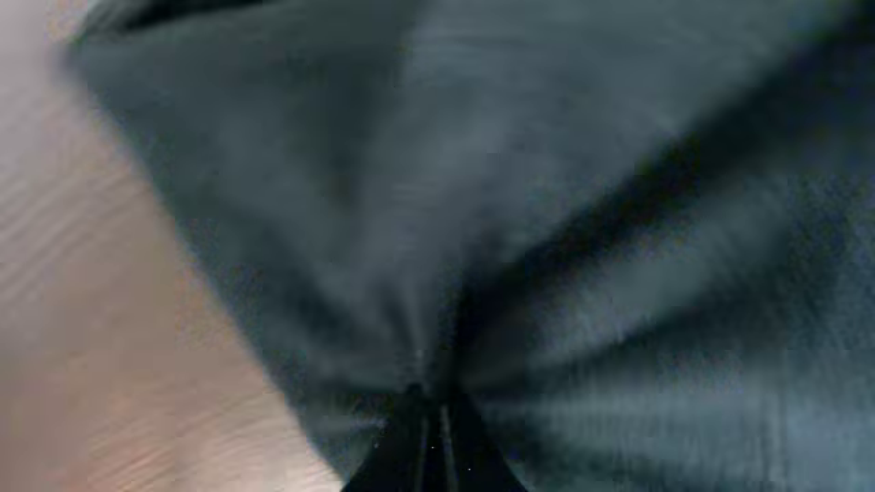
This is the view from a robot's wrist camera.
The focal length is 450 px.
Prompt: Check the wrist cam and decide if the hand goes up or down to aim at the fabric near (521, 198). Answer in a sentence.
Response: In the camera picture, the jaws need to travel toward the fabric near (521, 198) by going up.

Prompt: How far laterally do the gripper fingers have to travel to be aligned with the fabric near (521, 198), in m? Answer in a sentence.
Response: Compared with the fingertips, the fabric near (521, 198) sits off to the side by 0.021 metres to the right.

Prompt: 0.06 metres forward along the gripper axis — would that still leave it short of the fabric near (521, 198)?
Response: no

